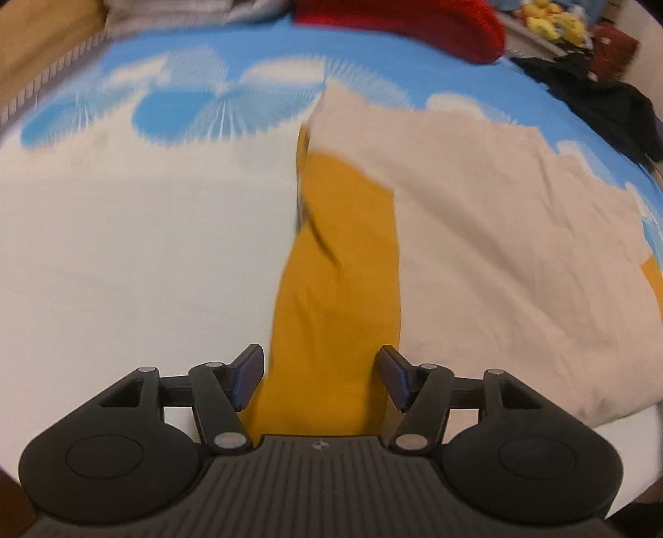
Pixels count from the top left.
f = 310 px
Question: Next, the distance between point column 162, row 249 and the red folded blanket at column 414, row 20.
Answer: roughly 0.782 meters

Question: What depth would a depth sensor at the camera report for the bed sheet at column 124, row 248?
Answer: roughly 0.241 meters

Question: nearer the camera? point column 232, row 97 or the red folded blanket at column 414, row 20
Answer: point column 232, row 97

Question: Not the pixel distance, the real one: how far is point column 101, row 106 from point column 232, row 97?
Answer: roughly 0.239 meters

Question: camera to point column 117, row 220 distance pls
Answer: roughly 0.254 meters

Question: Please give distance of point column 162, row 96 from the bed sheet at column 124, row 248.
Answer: roughly 0.288 meters

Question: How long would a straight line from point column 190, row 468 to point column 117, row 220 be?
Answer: roughly 0.290 meters

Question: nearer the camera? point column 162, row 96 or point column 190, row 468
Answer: point column 190, row 468

